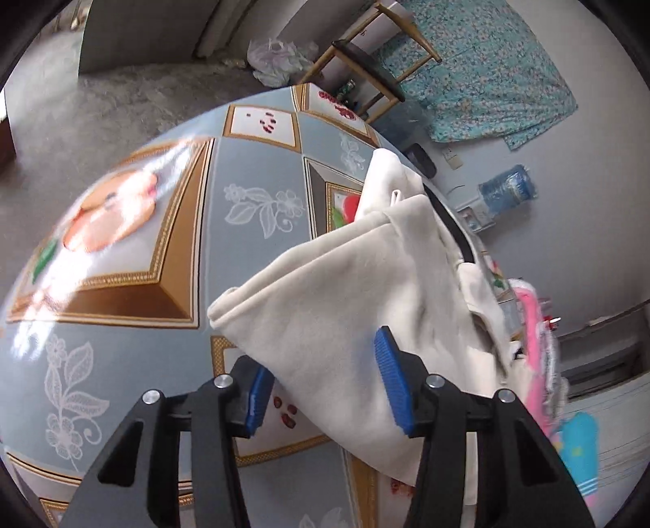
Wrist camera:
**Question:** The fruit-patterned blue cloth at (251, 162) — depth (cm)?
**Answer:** 15.9 centimetres

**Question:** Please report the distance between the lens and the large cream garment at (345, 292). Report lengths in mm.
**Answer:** 123 millimetres

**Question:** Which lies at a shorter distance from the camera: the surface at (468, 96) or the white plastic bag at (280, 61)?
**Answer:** The white plastic bag at (280, 61)

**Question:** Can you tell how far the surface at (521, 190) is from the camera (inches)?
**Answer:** 45.2 inches

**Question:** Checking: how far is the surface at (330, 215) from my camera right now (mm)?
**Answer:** 189 millimetres

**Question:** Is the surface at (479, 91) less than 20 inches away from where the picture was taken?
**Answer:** No

